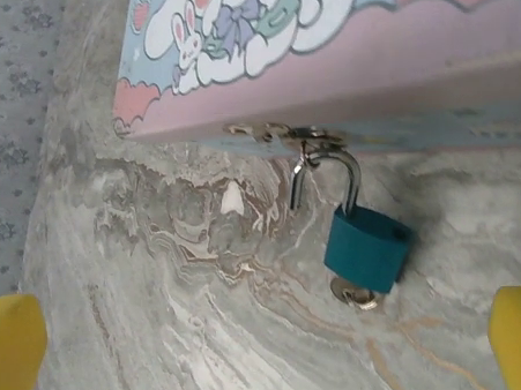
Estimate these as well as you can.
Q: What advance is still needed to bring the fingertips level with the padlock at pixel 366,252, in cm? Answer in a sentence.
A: Along where the gripper points, the separation between its tips and the padlock at pixel 366,252 is 4.1 cm.
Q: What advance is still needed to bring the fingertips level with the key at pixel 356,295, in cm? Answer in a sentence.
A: Along where the gripper points, the separation between its tips and the key at pixel 356,295 is 5.0 cm.
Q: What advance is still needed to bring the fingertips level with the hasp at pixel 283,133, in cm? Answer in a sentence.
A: Along where the gripper points, the separation between its tips and the hasp at pixel 283,133 is 3.9 cm.
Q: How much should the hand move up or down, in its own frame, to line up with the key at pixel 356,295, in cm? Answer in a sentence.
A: In the gripper frame, the vertical correction needed to align with the key at pixel 356,295 is 4.6 cm down.
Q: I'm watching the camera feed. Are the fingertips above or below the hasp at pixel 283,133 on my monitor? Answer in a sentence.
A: In the camera image, the fingertips are below the hasp at pixel 283,133.
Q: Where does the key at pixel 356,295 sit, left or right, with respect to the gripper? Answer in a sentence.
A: In the photo, the key at pixel 356,295 is found to the right of the gripper.
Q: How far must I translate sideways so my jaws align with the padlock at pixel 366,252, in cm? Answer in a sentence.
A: The sideways correction needed to align the end effector with the padlock at pixel 366,252 is 3.1 cm right.
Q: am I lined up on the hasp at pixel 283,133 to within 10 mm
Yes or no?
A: no
